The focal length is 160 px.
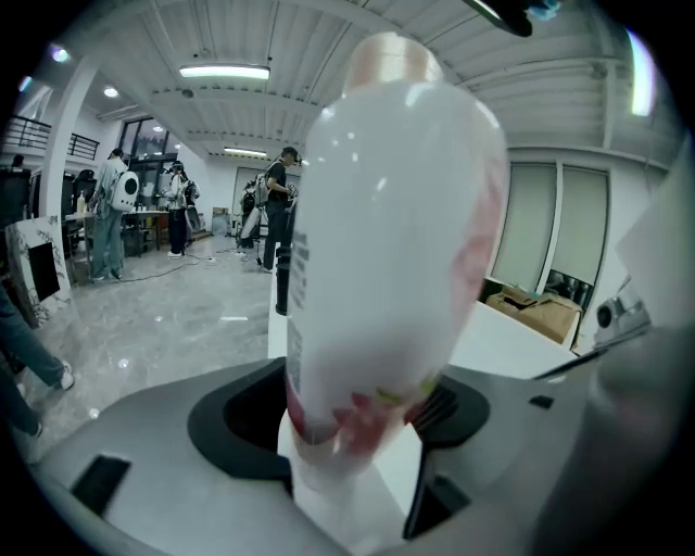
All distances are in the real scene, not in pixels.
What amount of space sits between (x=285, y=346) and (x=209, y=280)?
2059 mm

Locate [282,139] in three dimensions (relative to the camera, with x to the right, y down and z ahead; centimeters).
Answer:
(-172.5, -372.8, 348.6)

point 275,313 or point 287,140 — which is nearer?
point 275,313

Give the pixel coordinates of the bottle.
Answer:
[391,216]

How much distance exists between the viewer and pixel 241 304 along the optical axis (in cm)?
131.1

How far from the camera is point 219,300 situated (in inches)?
50.36

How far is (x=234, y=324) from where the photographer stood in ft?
3.410

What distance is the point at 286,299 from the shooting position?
0.266 meters

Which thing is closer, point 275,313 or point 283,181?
point 275,313

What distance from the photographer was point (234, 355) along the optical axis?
782 mm

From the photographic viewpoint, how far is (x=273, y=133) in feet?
10.242

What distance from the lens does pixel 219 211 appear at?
4.133 metres

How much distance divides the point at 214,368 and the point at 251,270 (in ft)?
5.858

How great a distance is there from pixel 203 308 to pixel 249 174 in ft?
16.243

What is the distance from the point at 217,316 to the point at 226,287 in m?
0.602

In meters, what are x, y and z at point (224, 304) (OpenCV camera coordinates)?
(-1.075, 0.240, 1.235)

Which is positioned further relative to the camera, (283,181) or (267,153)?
(267,153)

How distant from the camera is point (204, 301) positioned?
119.0cm
